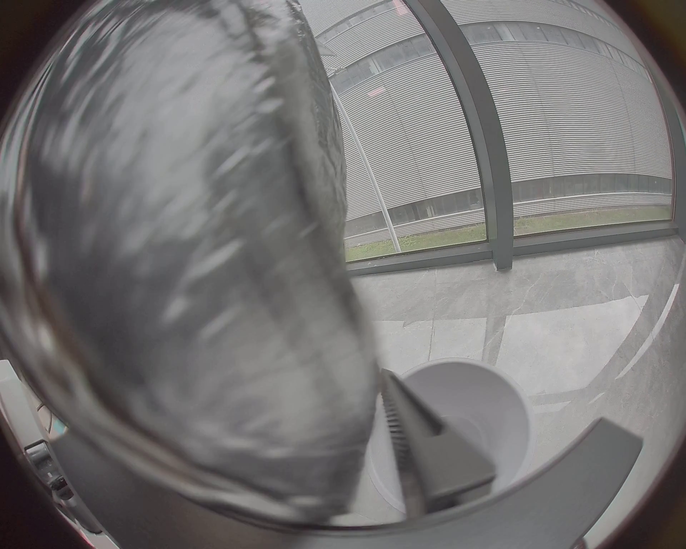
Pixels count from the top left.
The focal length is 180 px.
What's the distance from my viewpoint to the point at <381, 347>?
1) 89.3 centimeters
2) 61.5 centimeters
2)
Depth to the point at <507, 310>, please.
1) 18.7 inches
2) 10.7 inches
1)
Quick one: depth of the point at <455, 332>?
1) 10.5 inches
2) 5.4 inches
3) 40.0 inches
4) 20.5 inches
4)
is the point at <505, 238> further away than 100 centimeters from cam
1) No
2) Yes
1)
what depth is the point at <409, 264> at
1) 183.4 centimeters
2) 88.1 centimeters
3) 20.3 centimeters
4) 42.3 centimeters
2)
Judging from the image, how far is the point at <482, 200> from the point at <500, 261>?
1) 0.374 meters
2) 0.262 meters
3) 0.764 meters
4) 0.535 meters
2)
